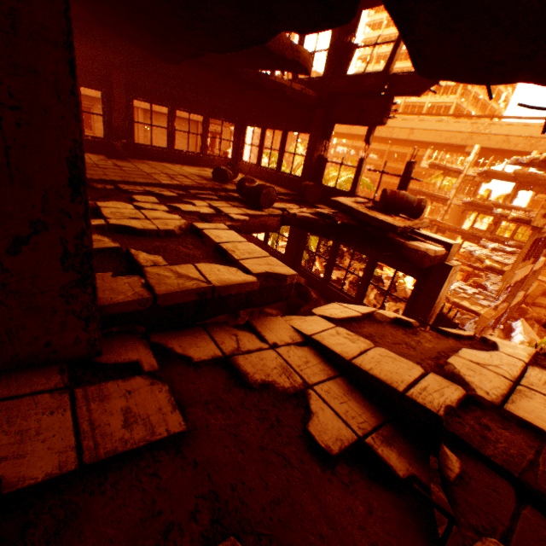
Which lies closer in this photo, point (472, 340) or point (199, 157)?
point (472, 340)

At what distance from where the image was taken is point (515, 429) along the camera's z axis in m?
2.14

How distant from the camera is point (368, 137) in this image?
24.5 feet

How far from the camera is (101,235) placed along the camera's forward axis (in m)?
3.21

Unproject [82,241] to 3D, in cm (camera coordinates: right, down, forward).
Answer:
(-112, -19, 161)

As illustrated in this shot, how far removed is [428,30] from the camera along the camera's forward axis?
8.21ft

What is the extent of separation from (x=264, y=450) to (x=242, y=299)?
1445 millimetres

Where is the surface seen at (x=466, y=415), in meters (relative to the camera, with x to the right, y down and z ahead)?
(1.59, 1.18, 2.25)

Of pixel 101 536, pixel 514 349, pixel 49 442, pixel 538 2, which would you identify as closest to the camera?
pixel 101 536

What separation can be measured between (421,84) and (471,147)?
127 ft

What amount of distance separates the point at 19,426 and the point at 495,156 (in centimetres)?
5292

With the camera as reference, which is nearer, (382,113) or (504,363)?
(504,363)

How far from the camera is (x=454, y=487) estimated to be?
5.65ft

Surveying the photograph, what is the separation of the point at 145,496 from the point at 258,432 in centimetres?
77

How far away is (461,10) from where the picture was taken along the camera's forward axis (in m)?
2.22

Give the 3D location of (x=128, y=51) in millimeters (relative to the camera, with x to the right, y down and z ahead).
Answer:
(-3313, -5072, 6254)

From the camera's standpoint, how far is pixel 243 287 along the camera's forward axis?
283cm

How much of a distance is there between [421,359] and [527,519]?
1513 mm

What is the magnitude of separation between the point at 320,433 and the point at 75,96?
8.16 feet

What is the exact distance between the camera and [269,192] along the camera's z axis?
646 cm

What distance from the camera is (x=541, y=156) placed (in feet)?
46.3

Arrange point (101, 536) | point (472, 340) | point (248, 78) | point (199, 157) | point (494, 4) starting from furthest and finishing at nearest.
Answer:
1. point (199, 157)
2. point (248, 78)
3. point (472, 340)
4. point (494, 4)
5. point (101, 536)

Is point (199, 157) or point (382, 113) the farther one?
point (199, 157)
